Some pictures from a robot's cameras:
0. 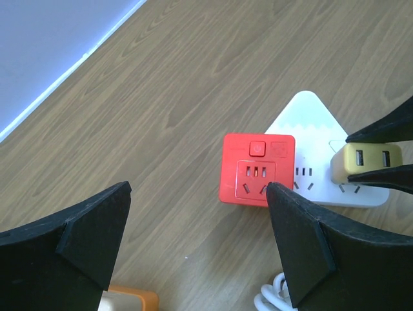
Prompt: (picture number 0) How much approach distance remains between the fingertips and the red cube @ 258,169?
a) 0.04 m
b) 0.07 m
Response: a

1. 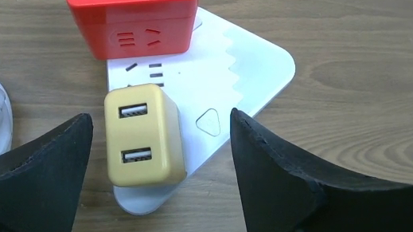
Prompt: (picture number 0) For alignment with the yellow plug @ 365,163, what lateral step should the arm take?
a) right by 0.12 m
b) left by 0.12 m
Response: a

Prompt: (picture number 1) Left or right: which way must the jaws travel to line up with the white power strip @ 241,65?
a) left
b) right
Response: b

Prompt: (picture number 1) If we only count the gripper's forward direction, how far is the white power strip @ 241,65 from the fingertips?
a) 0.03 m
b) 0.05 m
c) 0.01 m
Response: b

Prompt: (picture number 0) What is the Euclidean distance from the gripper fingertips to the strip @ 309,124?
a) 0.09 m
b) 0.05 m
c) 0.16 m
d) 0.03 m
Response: c

